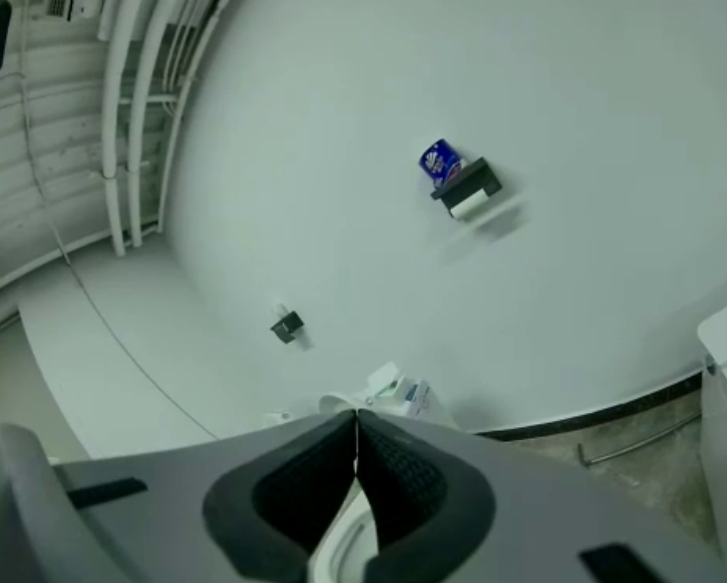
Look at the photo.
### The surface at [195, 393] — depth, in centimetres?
164 cm

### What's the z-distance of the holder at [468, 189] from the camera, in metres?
0.62 m

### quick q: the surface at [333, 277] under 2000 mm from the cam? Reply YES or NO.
YES

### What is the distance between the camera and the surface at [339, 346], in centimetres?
123 cm

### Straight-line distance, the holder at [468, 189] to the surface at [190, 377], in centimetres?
228 cm

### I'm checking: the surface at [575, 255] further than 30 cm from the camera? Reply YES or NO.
YES

